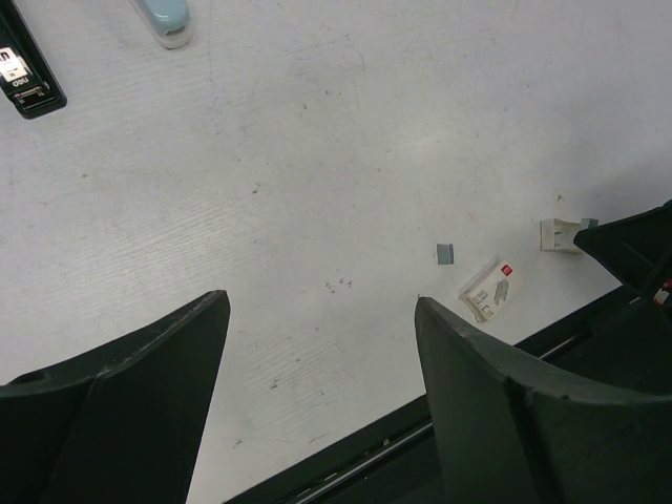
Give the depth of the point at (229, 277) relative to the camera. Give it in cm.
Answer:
32.3 centimeters
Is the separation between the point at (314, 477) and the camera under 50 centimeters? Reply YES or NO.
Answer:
YES
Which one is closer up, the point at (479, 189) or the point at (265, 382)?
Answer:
The point at (265, 382)
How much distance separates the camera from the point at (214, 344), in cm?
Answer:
13.6 centimeters
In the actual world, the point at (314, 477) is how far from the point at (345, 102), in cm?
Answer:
31.2 centimeters
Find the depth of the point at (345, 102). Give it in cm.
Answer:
35.6 centimeters
